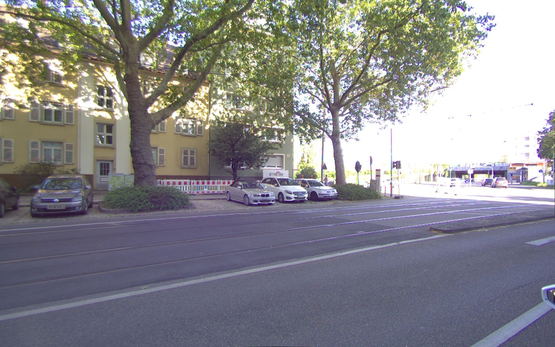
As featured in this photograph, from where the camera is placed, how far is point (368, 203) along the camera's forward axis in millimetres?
15570

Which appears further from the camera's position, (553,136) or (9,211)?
(553,136)

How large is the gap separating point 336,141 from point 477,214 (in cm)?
1290

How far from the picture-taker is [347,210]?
471 inches

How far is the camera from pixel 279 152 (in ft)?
105

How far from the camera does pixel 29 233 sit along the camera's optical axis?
6955 millimetres

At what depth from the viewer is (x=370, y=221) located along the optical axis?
9.01m

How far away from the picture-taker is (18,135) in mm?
20427

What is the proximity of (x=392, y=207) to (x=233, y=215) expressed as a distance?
742 centimetres

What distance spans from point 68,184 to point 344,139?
21.1 metres

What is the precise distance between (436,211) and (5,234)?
14.0m

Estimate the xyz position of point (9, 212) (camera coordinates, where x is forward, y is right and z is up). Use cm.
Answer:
(1146, -1086, -144)

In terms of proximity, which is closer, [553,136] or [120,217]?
[120,217]

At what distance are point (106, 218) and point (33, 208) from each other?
3536mm

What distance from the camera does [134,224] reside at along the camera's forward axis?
8319 millimetres

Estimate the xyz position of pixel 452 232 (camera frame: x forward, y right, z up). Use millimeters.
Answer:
(7491, 4561, -1427)

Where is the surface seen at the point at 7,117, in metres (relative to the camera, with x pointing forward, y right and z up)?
(20.10, -19.18, 3.96)

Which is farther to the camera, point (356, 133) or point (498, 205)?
point (356, 133)

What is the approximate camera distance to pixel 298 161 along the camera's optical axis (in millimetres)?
68530

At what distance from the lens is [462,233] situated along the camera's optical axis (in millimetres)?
7392

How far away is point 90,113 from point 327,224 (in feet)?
74.3

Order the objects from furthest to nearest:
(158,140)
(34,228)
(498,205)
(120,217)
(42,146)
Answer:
(158,140)
(42,146)
(498,205)
(120,217)
(34,228)

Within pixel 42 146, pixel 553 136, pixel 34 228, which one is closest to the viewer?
pixel 34 228
